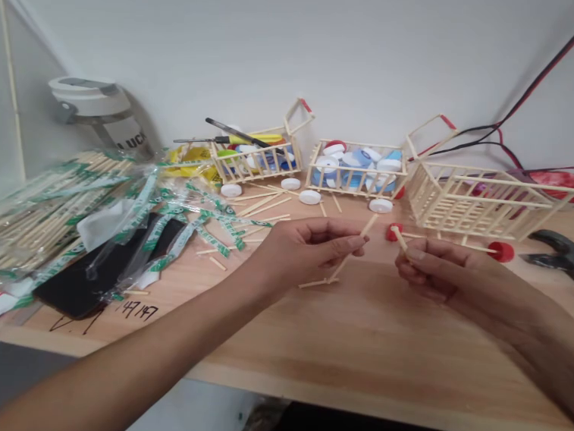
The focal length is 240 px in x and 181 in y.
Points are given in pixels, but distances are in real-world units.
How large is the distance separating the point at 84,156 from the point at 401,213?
0.487m

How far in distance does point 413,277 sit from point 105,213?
366 millimetres

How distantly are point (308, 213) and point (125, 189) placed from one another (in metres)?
0.276

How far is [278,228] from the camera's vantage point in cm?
23.1

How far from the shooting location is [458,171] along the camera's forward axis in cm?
32.5

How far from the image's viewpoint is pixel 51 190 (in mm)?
312

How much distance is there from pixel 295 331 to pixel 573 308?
302 millimetres

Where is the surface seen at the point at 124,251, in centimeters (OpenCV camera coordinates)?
(-20.3, 5.8, 31.2)

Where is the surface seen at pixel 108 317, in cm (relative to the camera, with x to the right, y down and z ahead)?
(-18.5, 14.0, 26.5)

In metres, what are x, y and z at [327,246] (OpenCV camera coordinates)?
(0.038, 0.037, 0.219)

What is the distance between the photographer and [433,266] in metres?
0.202

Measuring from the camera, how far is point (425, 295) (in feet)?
0.746

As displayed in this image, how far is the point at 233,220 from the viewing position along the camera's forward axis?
34.2 cm

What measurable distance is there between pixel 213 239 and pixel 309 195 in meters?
0.156

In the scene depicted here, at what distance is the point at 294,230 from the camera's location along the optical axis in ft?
0.744

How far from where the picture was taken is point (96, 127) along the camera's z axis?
15.01 inches

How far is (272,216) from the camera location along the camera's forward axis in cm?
35.8
